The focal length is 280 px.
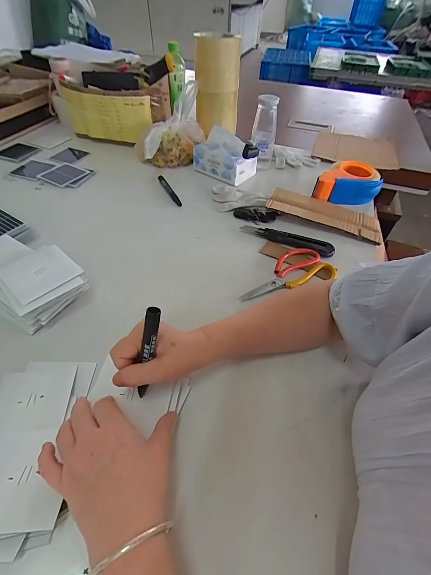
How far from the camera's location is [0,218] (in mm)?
529

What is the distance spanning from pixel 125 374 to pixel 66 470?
0.288 ft

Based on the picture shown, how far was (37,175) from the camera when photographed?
694mm

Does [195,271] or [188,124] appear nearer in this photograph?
[195,271]

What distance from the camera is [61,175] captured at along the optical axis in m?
0.693

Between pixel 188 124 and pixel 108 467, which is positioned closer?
pixel 108 467

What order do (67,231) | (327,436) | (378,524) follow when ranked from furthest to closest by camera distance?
(67,231) > (327,436) > (378,524)

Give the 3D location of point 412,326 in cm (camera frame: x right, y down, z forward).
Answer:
(20.1, 4.0, 28.1)

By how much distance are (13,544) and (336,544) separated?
0.286m

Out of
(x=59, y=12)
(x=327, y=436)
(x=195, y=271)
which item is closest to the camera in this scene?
(x=327, y=436)

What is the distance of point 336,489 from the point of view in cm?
29.3

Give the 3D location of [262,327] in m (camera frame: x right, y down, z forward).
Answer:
(0.061, 0.052, 0.361)

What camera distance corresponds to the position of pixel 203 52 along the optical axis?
66.5 centimetres

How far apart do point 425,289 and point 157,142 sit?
2.086 ft

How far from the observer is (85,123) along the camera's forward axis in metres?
0.807

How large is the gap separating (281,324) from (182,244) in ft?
0.871

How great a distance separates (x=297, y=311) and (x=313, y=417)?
13.4 cm

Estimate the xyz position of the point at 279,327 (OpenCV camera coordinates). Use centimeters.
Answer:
(8.8, 5.4, 38.0)

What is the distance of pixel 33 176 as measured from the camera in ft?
2.285

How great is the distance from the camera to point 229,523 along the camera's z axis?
27.8 centimetres

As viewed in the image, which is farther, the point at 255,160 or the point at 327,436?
the point at 255,160

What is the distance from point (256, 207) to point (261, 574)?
0.589 m

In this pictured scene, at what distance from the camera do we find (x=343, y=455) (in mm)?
312
